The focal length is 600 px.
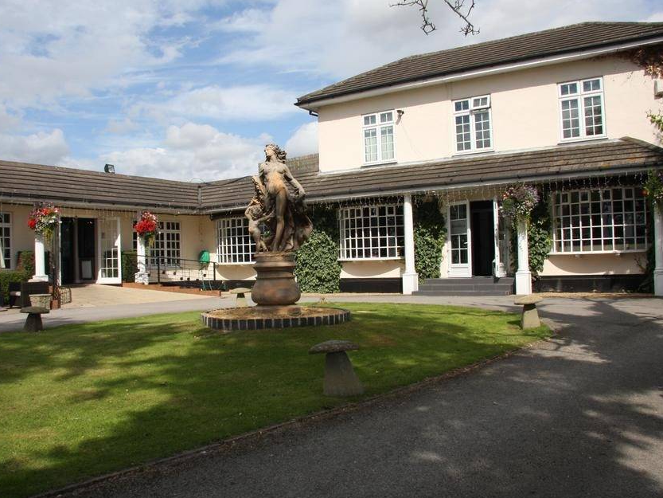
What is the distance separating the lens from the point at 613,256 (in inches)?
675

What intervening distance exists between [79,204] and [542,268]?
597 inches

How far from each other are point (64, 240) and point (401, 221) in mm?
12645

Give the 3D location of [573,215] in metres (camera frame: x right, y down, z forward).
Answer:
(6.98, -0.97, 17.69)

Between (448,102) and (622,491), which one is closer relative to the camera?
(622,491)

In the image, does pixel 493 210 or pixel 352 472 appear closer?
pixel 352 472

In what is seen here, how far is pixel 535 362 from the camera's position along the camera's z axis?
25.0 feet

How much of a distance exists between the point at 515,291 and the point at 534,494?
14575mm

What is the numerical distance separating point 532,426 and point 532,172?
12725 mm

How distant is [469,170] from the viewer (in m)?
18.3

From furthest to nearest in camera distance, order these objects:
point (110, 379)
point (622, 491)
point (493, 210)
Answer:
point (493, 210), point (110, 379), point (622, 491)

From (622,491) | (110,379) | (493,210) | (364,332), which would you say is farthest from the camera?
(493,210)

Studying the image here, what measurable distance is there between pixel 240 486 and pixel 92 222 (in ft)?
68.1

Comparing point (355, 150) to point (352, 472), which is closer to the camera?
point (352, 472)

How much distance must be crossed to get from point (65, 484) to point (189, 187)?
920 inches

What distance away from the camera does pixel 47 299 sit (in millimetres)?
13637

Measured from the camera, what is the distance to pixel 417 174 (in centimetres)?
1945

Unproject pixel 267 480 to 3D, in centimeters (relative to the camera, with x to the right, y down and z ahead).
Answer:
(-44, 158, 412)

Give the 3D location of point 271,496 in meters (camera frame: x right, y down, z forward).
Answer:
(-0.39, 1.58, 3.87)

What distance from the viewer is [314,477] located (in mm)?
4142

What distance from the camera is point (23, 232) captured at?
65.3 feet

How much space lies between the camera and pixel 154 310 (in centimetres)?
1543

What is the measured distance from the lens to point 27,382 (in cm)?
675
